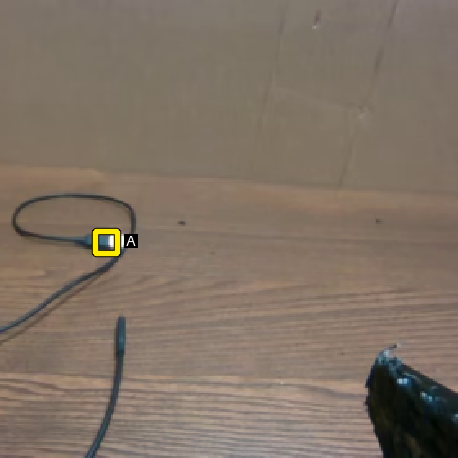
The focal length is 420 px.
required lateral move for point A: left
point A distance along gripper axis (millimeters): 314
